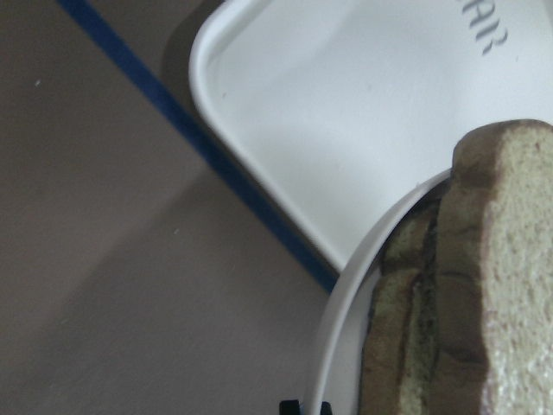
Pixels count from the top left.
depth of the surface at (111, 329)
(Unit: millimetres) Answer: 198 mm
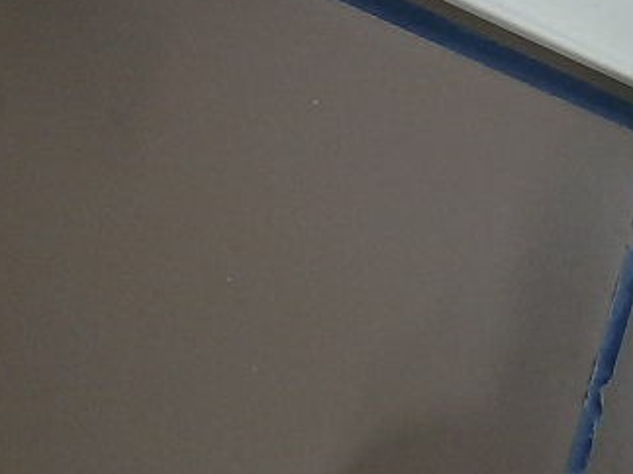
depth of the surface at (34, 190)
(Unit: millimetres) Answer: 273 mm
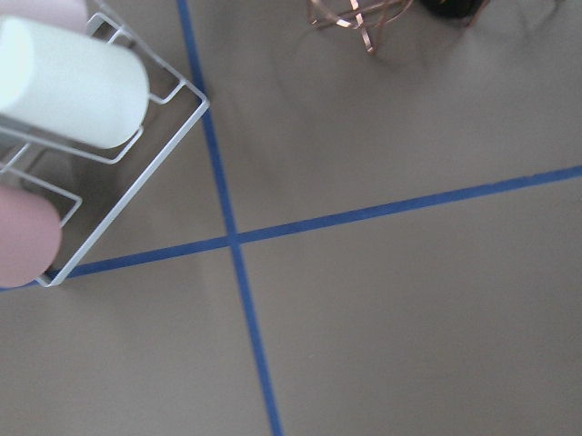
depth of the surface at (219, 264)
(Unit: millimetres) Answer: 379 mm
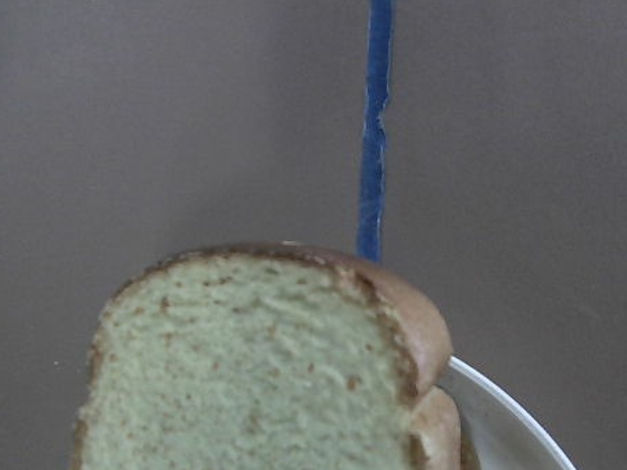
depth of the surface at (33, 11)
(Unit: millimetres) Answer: 323 mm
